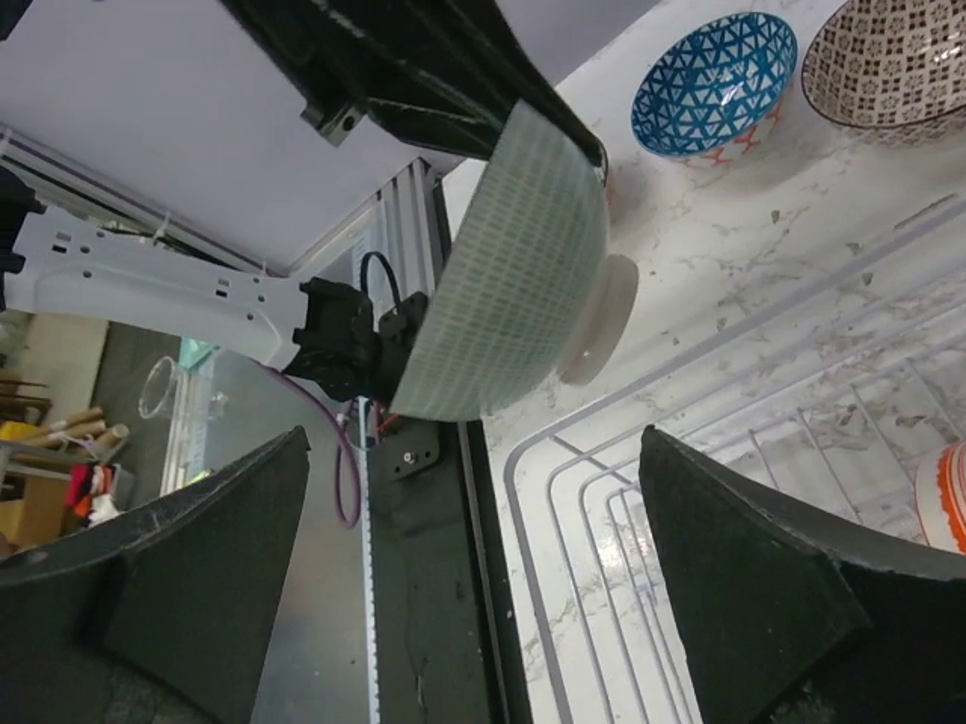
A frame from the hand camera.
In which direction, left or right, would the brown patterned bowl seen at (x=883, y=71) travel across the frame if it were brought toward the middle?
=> left
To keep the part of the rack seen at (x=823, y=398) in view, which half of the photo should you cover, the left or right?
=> left
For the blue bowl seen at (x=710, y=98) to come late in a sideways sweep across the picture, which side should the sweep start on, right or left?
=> left
